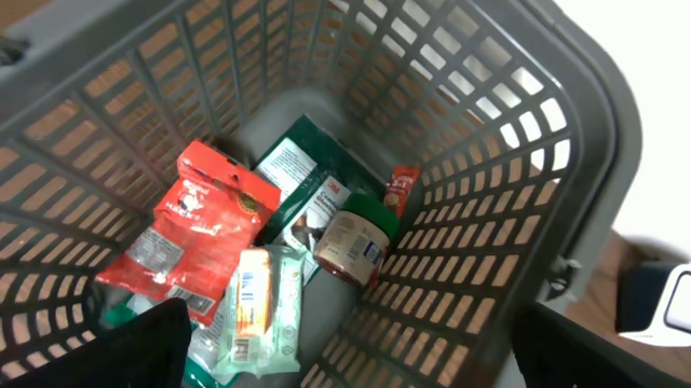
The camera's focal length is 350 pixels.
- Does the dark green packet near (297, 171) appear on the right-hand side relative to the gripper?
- No
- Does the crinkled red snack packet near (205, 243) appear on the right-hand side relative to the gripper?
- No
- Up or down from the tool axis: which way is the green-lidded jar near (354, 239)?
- Down
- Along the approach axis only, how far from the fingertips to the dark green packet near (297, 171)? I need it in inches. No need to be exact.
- About 12 inches
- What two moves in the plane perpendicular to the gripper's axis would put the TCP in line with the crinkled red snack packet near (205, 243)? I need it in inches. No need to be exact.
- 5 inches left; 5 inches down
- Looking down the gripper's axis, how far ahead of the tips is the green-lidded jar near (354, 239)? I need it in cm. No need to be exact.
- About 23 centimeters
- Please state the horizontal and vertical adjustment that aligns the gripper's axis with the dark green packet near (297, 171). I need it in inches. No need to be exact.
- 2 inches left; 3 inches down
